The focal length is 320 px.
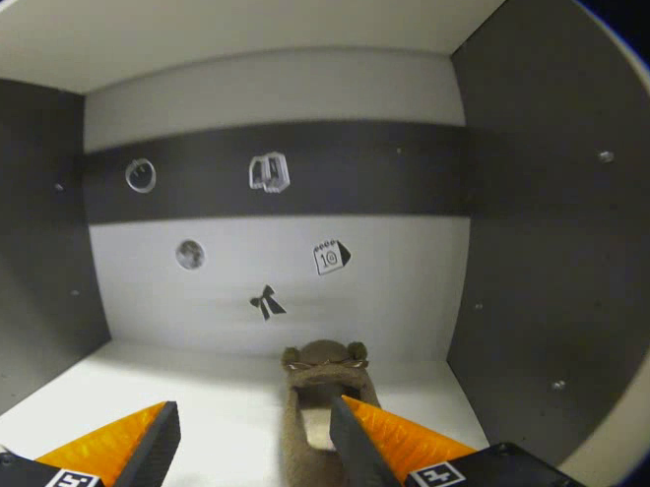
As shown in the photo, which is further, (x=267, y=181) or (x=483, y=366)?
(x=267, y=181)

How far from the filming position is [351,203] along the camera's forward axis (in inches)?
13.12

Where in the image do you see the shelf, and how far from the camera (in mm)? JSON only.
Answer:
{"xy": [218, 456], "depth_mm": 193}

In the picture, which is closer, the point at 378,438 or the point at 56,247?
the point at 378,438

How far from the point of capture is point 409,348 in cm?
36.2

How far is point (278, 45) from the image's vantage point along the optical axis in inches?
11.67

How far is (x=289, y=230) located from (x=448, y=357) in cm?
26.8

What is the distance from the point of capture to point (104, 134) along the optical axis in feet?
1.046

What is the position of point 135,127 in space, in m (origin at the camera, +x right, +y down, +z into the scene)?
(-0.226, -0.175, 0.319)

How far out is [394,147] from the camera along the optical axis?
0.323 meters

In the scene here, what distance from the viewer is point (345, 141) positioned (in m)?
0.322

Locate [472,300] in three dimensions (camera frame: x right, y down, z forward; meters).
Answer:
(0.167, 0.066, 0.317)

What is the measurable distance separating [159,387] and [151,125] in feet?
1.178

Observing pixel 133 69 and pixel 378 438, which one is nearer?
pixel 378 438

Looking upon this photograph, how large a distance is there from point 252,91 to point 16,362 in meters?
0.439

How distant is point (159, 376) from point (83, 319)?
0.145 m

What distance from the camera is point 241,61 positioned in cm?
30.8

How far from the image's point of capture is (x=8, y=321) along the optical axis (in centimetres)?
18.8
